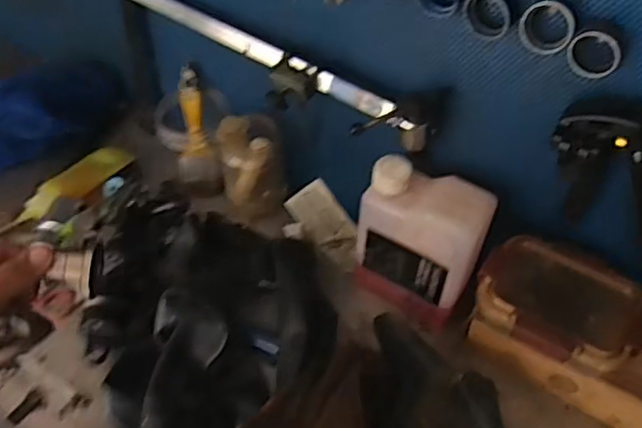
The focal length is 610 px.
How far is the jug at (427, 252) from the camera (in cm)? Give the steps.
Edge pixels: (461, 178), (408, 316)
Actual size across the view ~ 15.7 cm
Apparent size = sqrt((461 - 408)**2 + (316 - 178)**2) = 148 px
Depth = focal length * actual size / apparent size = 610 * 15.7 / 148 = 64.7 cm
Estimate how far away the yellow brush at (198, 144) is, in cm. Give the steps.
Edge pixels: (181, 70), (207, 196)
Actual size across the view ~ 16.5 cm
Apparent size = sqrt((207 - 181)**2 + (196 - 70)**2) = 129 px
Depth = focal length * actual size / apparent size = 610 * 16.5 / 129 = 78.0 cm
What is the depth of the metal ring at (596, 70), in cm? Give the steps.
Edge pixels: (565, 54), (623, 54)
Actual size across the view ~ 4.4 cm
Apparent size = 623 - 565 = 58 px
Depth = focal length * actual size / apparent size = 610 * 4.4 / 58 = 46.3 cm
